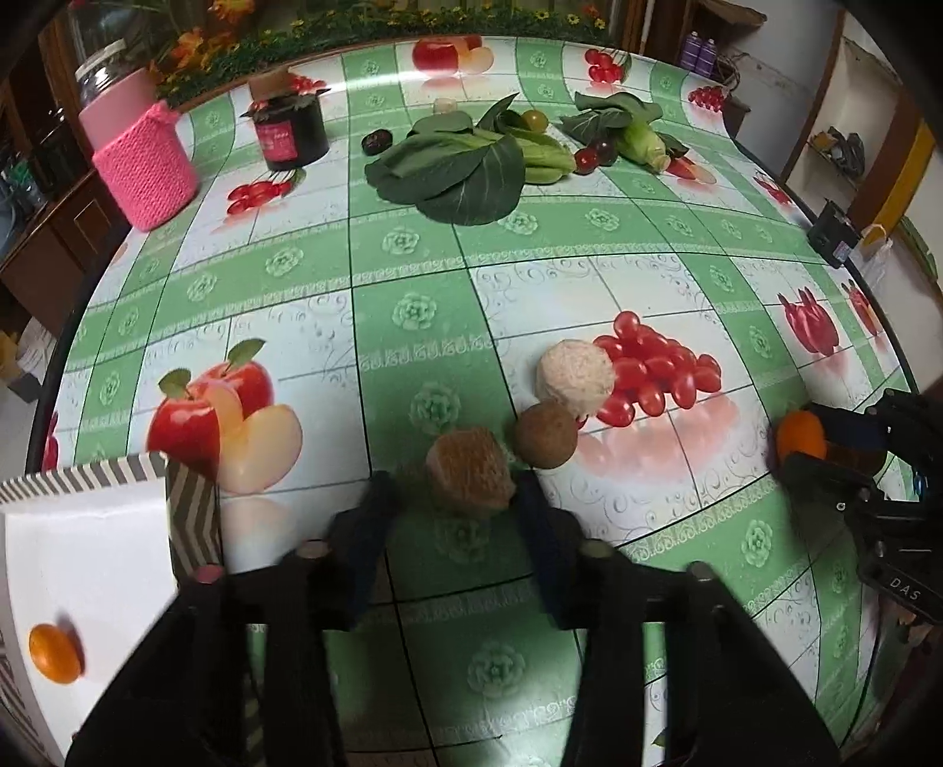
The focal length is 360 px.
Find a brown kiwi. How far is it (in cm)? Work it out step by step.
Position in the image: (544, 435)
Endpoints: (514, 451), (575, 421)
Size in the image = √((575 - 514)² + (451 - 421)²) = 68 px
True size ≈ 2.4 cm
Depth = focal length · true size / size in the image = 360 · 2.4 / 68 = 12.7 cm
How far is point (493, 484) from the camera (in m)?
0.112
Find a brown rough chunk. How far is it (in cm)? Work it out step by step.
Position in the image: (470, 481)
Endpoints: (461, 429), (477, 517)
Size in the image = √((477 - 461)² + (517 - 429)²) = 89 px
True size ≈ 2.9 cm
Depth = focal length · true size / size in the image = 360 · 2.9 / 89 = 11.7 cm
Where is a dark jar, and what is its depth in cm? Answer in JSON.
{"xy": [292, 133], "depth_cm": 21.1}
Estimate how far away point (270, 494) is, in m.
0.125
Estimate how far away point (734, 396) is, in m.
0.143
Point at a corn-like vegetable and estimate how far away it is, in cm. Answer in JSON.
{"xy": [645, 144], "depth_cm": 22.4}
